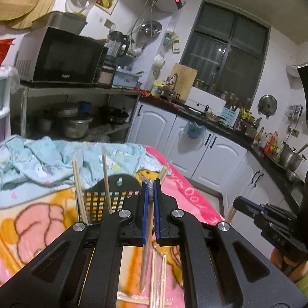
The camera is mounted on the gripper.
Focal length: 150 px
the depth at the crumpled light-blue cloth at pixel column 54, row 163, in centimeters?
36 cm.
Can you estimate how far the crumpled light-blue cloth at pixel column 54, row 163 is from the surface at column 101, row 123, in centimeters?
96 cm.
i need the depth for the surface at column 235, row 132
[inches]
62 in.
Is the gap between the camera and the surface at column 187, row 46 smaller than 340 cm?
Yes.
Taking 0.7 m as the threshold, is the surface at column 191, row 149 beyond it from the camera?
Yes.
